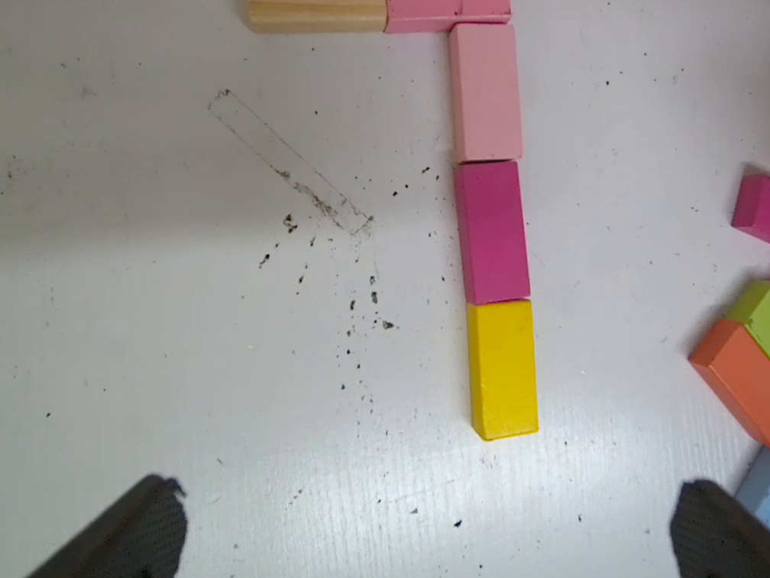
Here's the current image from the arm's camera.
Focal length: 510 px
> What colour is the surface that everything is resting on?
White or pale grey
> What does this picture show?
It shows a top-down view of colourful blocks on a pale, speckled surface, some laid end to end, with dark gripper tips at the bottom corners.
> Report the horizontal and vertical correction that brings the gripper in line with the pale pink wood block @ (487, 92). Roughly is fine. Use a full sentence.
The planar move that aligns the end effector with the pale pink wood block @ (487, 92) is 0.03 m right and 0.03 m up.
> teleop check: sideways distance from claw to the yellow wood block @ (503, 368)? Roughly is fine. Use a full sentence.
Centering the tool tip on the yellow wood block @ (503, 368) calls for a sideways translation of 0.03 m right.
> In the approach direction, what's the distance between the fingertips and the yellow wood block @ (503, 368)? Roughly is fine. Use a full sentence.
The forward distance from the fingertips along the gripper's pointing direction to the yellow wood block @ (503, 368) is 0.12 m.
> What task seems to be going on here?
Blocks seem to be being laid end to end in a line on a flat surface.
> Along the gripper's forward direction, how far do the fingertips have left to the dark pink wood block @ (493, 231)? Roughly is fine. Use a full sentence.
Ignoring sideways offset, the dark pink wood block @ (493, 231) is ahead of the fingertips along the approach axis by 0.15 m.
